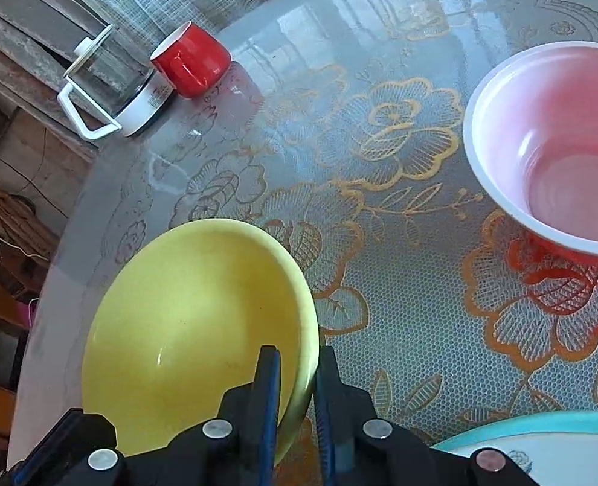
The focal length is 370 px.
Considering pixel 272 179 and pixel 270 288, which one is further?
pixel 272 179

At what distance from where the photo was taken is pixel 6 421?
1.761m

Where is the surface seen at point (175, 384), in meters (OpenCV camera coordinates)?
(-0.060, 0.069, 0.164)

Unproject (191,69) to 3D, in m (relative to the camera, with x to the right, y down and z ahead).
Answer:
(-0.140, -0.229, 0.435)

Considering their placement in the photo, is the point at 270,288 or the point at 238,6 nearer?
the point at 270,288

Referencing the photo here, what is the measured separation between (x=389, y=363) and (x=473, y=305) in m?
0.048

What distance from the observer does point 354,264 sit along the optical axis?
204 mm

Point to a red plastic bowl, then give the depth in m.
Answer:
[594,150], 0.143 m

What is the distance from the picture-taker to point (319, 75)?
12.97 inches

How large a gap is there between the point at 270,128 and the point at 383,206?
0.159 metres

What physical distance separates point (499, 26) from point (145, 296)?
0.320 m

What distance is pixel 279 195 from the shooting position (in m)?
0.270

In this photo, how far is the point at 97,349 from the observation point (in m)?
0.154

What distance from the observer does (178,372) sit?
0.548 ft

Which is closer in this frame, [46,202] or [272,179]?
[272,179]

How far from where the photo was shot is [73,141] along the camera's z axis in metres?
1.085

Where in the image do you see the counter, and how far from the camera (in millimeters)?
[424, 35], 275 millimeters

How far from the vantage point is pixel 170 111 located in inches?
20.41

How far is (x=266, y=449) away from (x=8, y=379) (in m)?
3.236
